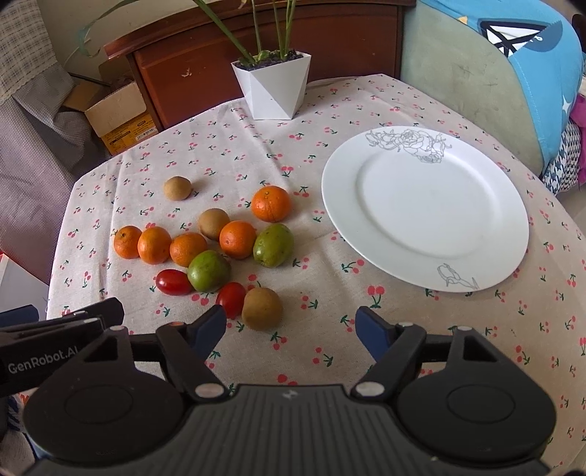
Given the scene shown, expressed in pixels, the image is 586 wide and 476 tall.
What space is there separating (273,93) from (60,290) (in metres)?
0.335

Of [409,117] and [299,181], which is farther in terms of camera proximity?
[409,117]

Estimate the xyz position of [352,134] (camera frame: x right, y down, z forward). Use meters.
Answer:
(0.075, -0.131, 0.298)

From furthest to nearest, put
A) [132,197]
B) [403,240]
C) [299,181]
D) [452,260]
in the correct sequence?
[132,197], [299,181], [403,240], [452,260]

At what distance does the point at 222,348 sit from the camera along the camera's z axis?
0.174m

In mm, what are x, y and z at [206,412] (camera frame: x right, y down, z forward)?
(-17, 35, 48)

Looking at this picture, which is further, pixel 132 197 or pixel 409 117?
pixel 409 117

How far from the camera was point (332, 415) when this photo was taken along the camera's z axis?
48 millimetres

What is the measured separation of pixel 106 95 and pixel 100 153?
18.3cm

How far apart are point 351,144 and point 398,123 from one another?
10.1 centimetres

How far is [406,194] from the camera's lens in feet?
0.745

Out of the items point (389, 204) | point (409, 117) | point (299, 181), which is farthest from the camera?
point (409, 117)

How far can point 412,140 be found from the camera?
0.854 feet

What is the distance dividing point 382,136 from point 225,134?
20.1cm

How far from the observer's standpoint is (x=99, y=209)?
27.8cm

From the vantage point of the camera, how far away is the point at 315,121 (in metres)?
0.324

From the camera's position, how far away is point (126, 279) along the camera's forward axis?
21.4 cm

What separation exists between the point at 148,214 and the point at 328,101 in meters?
0.290

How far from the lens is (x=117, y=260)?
227 millimetres

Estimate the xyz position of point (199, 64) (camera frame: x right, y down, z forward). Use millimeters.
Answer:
(-126, -255, 308)

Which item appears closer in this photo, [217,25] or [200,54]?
[217,25]

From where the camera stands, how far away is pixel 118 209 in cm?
27.0

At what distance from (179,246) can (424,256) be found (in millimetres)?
185
